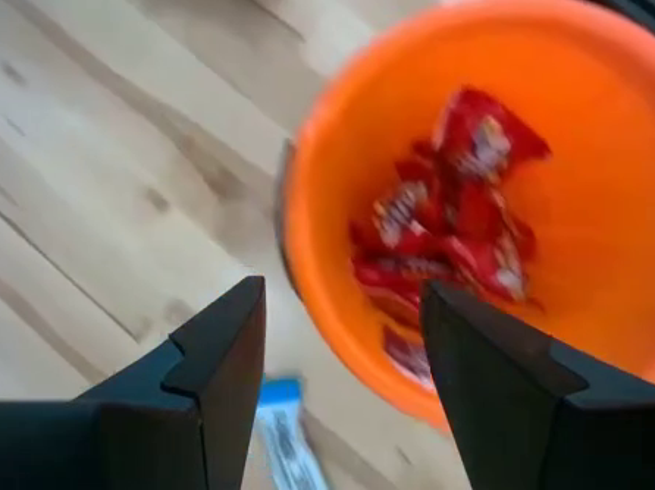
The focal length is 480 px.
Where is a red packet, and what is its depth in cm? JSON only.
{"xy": [483, 138], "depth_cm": 25.1}
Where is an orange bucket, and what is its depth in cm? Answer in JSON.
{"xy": [646, 272], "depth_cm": 20.1}
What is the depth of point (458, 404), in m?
0.09
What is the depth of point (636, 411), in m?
0.05
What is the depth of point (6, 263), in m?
0.34
